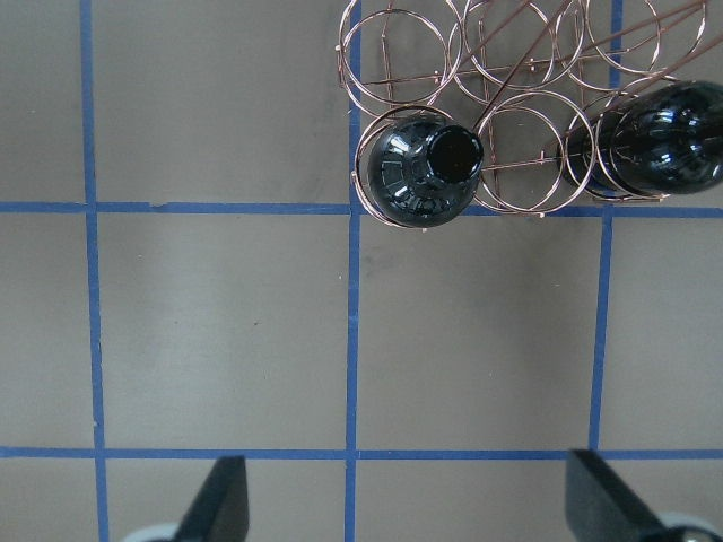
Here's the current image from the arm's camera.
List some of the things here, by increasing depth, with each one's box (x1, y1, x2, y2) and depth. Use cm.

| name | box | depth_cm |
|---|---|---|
| dark glass bottle | [367, 113, 484, 227] | 24.5 |
| dark glass bottle | [568, 81, 723, 195] | 31.9 |

